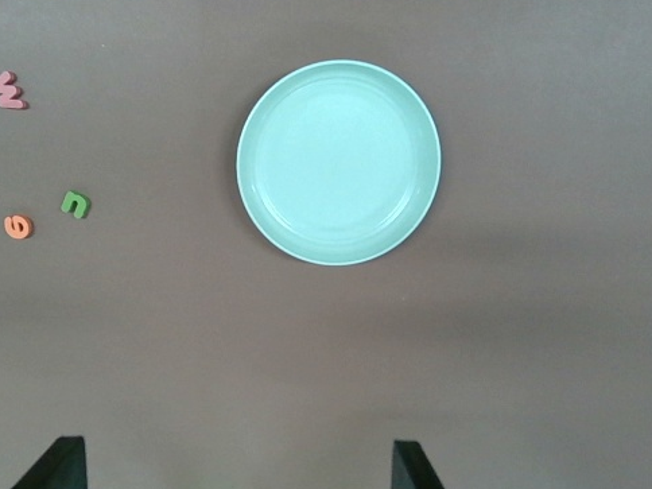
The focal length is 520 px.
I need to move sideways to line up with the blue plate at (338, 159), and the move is 7.5 cm to the right.
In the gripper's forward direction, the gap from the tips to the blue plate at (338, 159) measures 37.9 cm.
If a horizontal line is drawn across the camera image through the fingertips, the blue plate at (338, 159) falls above it.
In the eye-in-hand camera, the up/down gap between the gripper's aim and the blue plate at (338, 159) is 12.0 cm up.
